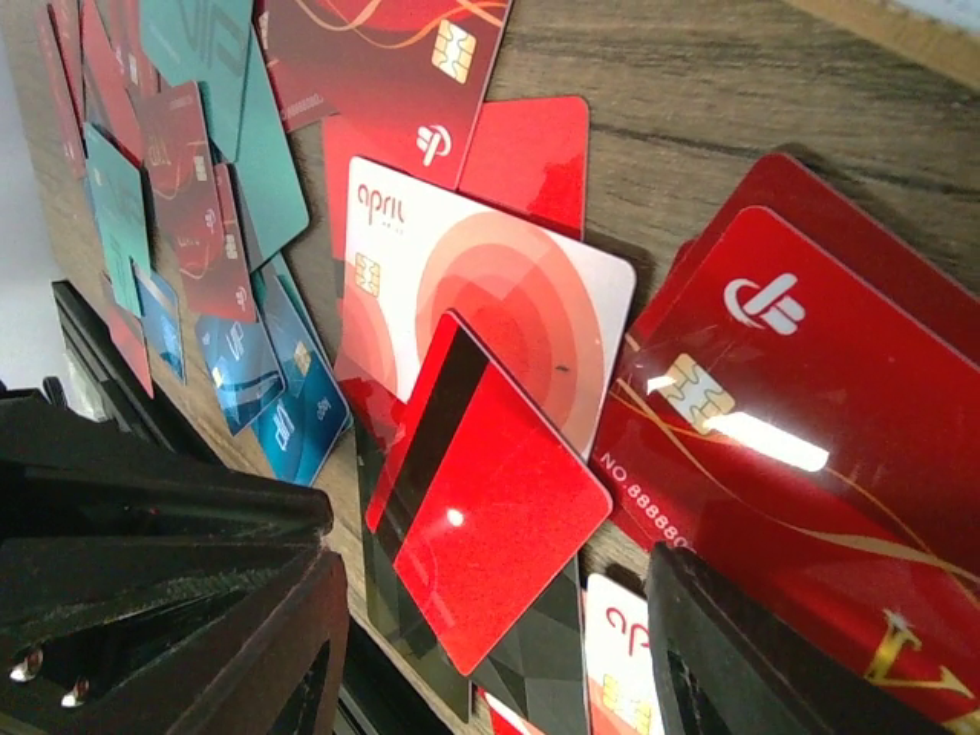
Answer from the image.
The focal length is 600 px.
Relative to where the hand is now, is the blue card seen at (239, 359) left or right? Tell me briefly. The answer is left.
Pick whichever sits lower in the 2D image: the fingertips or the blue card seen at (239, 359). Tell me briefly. In the 2D image, the fingertips appear lower than the blue card seen at (239, 359).
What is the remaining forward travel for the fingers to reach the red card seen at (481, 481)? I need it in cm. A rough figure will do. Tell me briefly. 4 cm ahead.
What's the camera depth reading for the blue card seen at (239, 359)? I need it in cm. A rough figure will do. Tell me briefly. The depth is 24 cm.
